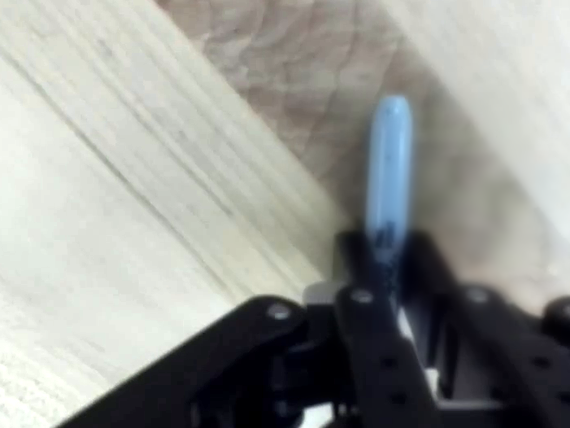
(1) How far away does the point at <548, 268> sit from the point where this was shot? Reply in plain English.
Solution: 0.179 metres, roughly.
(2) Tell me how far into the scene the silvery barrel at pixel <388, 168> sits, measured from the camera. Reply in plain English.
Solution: About 0.159 metres.
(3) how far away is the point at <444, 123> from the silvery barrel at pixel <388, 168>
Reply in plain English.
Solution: Just about 0.021 metres.
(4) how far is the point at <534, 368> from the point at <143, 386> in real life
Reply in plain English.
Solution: About 0.063 metres apart.
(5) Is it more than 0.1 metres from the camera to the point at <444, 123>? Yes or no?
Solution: Yes.
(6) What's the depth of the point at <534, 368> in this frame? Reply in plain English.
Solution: Its depth is about 0.097 metres.
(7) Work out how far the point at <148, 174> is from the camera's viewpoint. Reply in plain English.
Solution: 0.162 metres from the camera.
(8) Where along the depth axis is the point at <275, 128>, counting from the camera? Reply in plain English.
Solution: The camera is 0.161 metres from the point at <275, 128>.
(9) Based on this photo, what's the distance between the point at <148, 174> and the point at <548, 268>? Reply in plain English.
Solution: Approximately 0.120 metres.
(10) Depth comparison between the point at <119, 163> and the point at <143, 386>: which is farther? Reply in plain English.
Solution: The point at <119, 163> sits farther back.
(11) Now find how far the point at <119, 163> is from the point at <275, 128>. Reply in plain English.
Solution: That's roughly 0.043 metres.
